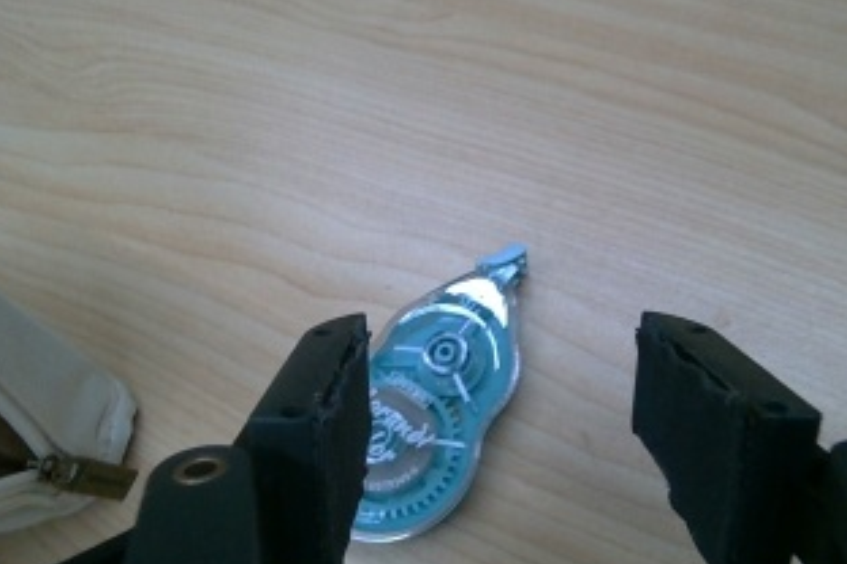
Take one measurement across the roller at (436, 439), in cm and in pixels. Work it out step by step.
Physical span: about 6.8 cm
Edge pixels: (427, 529), (453, 281)
Span in pixels = sqrt((453 - 427)^2 + (529 - 281)^2) = 249 px
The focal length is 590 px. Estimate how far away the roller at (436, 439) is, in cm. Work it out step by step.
Depth = focal length * physical span / span in pixels = 590 * 6.8 / 249 = 16.1 cm
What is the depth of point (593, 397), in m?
0.167
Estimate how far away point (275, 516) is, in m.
0.070
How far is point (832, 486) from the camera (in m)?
0.067
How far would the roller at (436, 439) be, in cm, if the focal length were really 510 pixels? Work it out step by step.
Depth = focal length * physical span / span in pixels = 510 * 6.8 / 249 = 13.9 cm
